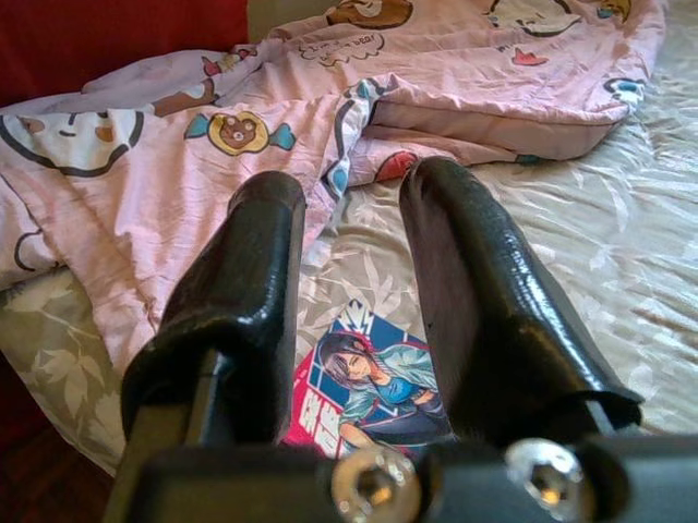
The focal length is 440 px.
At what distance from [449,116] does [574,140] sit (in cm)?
18.1

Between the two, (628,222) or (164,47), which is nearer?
(628,222)

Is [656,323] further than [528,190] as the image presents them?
No

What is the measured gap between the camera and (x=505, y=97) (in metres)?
0.703

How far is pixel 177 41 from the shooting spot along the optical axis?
72.6cm

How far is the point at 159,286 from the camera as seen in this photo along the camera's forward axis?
43.2 centimetres

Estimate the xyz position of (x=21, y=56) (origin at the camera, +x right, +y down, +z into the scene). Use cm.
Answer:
(-42.6, -26.6, 58.0)

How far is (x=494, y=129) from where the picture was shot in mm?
600

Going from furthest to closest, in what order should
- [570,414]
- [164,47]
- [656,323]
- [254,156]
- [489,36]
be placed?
[489,36] > [164,47] > [254,156] > [656,323] > [570,414]

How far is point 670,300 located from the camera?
47.1 cm

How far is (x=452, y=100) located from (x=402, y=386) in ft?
1.306

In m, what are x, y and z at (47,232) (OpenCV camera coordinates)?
(-0.319, -0.026, 0.471)

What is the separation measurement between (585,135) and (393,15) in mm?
499

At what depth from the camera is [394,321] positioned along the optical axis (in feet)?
1.481

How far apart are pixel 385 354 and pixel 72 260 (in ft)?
1.122

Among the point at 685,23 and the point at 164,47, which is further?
the point at 685,23

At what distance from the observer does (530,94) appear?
2.323 ft

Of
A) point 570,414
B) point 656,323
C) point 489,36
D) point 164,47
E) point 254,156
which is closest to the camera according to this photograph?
point 570,414

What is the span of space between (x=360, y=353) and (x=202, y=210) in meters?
0.240

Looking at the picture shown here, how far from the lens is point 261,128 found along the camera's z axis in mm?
565

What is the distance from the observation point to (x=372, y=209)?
0.559 meters

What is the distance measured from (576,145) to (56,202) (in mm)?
670

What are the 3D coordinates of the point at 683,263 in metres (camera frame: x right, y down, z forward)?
(0.398, 0.007, 0.506)
